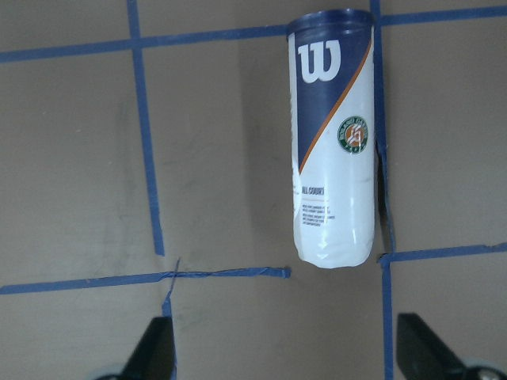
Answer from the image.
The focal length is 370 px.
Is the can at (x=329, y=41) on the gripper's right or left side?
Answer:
right
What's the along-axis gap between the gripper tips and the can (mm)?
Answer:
152
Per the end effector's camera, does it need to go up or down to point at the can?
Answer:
up
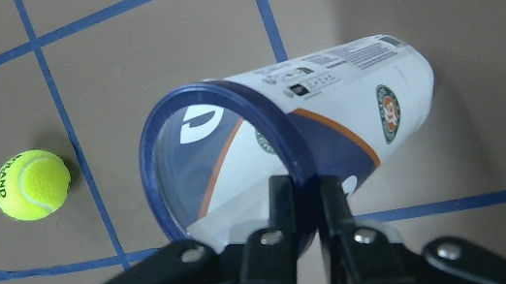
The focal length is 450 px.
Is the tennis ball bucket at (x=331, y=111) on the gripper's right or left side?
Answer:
right
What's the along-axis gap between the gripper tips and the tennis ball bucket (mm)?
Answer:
25
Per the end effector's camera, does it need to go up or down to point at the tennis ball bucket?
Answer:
up
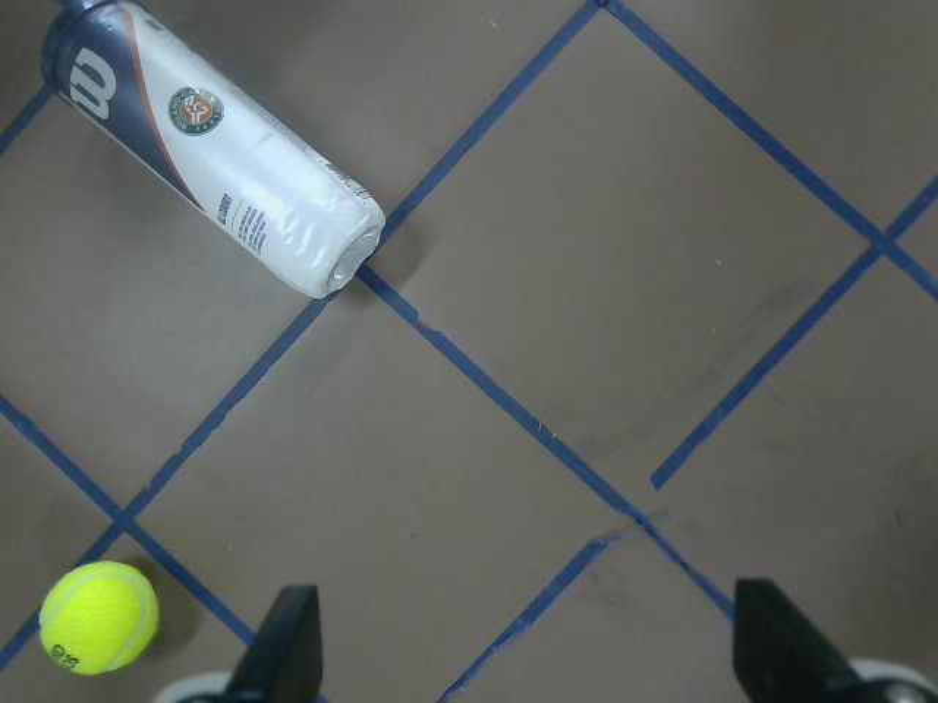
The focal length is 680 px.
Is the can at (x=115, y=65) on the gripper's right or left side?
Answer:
left
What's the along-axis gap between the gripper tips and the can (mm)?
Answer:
242
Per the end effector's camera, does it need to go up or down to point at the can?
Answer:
up
